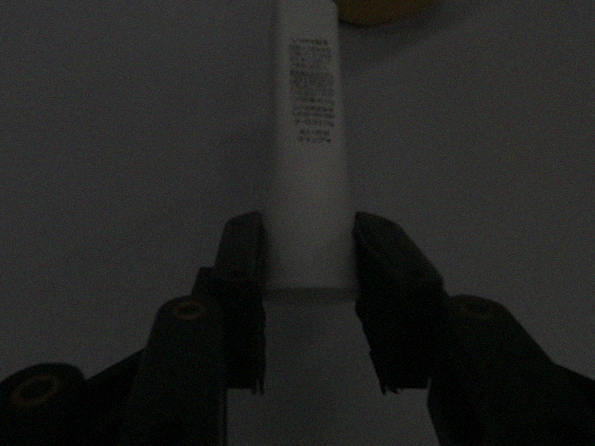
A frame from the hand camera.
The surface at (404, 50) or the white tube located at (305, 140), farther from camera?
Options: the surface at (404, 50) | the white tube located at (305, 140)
the surface at (404, 50)
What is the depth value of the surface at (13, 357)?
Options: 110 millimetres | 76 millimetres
110 millimetres
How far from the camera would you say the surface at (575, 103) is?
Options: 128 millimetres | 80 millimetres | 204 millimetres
204 millimetres
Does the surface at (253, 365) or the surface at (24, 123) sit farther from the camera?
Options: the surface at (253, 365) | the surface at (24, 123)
the surface at (24, 123)
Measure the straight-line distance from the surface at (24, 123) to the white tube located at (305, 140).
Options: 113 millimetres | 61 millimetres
113 millimetres
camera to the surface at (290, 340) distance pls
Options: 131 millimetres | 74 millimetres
131 millimetres
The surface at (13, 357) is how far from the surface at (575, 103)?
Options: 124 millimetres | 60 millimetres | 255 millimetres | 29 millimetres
255 millimetres
